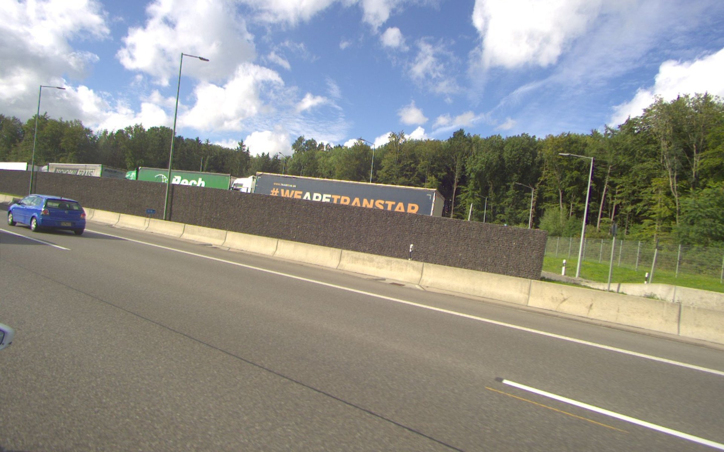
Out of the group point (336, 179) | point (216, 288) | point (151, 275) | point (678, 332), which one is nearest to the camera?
point (216, 288)

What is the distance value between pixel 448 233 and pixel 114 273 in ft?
49.1

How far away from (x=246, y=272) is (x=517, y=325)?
7.43m

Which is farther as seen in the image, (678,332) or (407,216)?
(407,216)

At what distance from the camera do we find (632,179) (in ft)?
221

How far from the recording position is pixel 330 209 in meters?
21.8

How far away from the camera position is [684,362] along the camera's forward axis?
6823mm

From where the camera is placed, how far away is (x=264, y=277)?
10.3 metres

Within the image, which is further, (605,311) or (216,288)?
(605,311)

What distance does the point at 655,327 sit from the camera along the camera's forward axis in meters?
9.55

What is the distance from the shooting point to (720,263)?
3125 cm

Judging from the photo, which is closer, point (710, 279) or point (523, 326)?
point (523, 326)

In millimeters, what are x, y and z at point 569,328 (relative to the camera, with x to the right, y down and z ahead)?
(4848, 2088, 8768)

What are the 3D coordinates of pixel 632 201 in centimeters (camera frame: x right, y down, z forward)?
(5537, -691, 7652)

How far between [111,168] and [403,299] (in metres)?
43.6

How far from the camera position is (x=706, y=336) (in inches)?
356

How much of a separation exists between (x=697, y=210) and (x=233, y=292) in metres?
43.1

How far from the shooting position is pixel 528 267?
1765 cm

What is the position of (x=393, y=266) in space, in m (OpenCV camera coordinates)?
(1.10, 1.05, 13.65)

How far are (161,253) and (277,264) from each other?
156 inches

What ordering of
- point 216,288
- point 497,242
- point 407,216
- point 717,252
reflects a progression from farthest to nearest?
point 717,252 → point 407,216 → point 497,242 → point 216,288

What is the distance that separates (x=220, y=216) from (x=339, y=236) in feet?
29.6

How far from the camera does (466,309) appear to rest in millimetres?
9421
